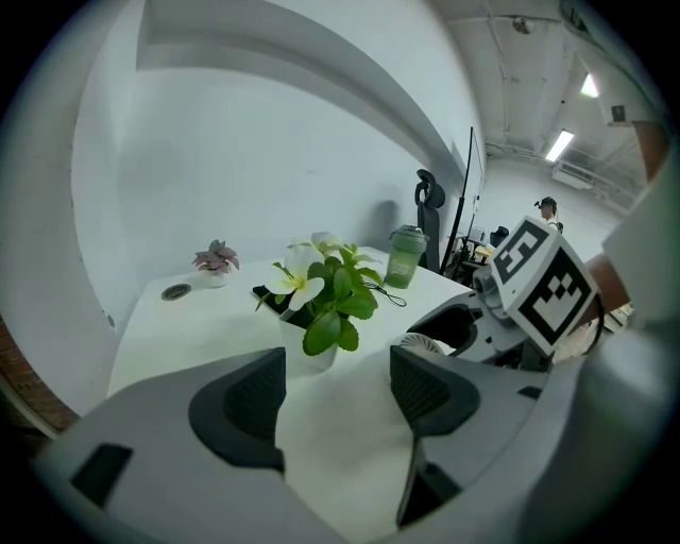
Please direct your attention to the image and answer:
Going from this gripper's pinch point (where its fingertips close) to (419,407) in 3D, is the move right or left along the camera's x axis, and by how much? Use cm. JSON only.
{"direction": "right", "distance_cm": 2.8}

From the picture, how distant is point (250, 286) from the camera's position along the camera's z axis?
0.317 metres

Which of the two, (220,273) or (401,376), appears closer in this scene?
(401,376)

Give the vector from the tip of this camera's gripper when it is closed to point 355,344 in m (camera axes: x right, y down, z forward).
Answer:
(0.006, 0.013, 0.026)

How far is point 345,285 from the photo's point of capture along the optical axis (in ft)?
0.424

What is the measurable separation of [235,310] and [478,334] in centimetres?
32.9

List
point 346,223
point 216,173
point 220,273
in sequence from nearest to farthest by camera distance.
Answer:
point 220,273
point 216,173
point 346,223

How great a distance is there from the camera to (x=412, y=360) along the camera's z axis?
65 mm

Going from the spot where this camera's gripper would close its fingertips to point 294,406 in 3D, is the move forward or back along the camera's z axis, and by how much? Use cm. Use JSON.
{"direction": "forward", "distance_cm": 1.9}

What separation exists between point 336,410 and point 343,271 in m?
0.141

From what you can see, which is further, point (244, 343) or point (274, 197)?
point (274, 197)

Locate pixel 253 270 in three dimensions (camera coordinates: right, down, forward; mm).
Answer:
(-225, 0, 387)

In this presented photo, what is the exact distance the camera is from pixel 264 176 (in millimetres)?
416

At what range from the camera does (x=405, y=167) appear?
84.6 centimetres

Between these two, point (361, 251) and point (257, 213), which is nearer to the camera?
point (257, 213)

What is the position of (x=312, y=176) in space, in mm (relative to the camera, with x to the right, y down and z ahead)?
(-97, -334, 520)

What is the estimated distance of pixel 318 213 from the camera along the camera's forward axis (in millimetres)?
593

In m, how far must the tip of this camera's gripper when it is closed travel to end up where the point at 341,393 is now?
0.090

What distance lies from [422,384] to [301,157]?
2.009ft

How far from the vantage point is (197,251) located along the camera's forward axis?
14.31 inches

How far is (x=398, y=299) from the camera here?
346mm

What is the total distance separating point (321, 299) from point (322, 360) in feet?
0.255

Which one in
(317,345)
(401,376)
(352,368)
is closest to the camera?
(401,376)

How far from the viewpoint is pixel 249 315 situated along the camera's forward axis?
240 millimetres

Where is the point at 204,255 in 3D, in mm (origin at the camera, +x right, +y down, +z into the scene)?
(-268, -30, 262)

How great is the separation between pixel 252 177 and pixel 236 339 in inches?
17.13

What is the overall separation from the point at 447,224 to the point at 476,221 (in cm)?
283.0
